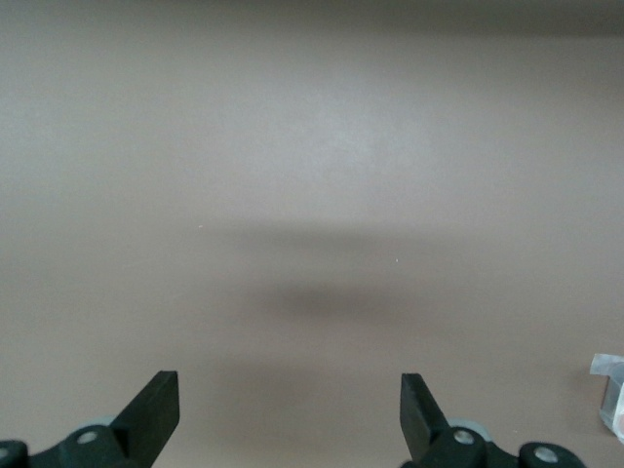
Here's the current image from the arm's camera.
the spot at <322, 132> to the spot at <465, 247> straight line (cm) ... 24.7
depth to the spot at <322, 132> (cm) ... 49.9
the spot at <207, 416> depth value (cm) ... 56.5
